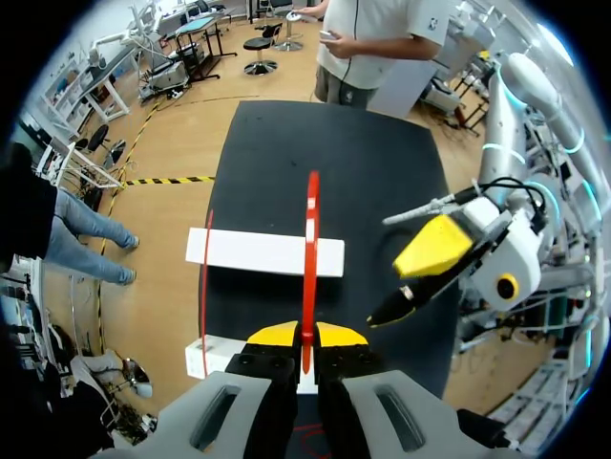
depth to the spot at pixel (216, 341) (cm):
34.3
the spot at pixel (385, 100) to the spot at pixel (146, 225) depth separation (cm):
28.0
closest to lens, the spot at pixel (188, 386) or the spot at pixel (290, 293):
spot at pixel (290, 293)
